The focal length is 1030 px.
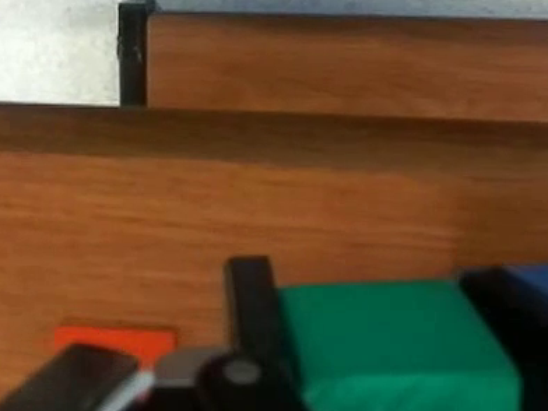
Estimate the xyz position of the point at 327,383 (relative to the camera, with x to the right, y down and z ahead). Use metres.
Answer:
(0.007, 0.024, 0.141)

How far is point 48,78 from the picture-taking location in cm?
104.9

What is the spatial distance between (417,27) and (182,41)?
213mm

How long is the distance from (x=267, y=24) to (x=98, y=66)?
0.653ft

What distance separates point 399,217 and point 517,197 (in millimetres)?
26

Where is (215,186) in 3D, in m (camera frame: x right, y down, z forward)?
(-0.014, -0.004, 0.238)

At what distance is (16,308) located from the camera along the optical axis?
252 millimetres

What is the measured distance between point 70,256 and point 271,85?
2.324 feet

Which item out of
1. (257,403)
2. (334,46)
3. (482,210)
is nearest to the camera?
(257,403)

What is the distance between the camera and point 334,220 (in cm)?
23.8

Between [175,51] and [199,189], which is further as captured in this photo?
[175,51]

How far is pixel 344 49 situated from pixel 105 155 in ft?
2.319

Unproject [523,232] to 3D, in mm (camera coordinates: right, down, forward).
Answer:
(56, 6, 235)

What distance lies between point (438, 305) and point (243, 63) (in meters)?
0.793

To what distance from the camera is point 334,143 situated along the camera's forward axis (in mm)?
242

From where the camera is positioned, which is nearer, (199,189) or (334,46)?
(199,189)

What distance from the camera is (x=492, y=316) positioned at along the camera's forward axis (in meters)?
0.165

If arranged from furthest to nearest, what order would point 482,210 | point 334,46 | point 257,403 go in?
1. point 334,46
2. point 482,210
3. point 257,403

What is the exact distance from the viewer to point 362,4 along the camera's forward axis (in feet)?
3.233

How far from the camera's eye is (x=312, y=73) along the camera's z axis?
0.936m

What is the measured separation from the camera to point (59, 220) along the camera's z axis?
244 mm

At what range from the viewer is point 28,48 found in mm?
1042

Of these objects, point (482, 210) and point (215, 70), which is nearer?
point (482, 210)
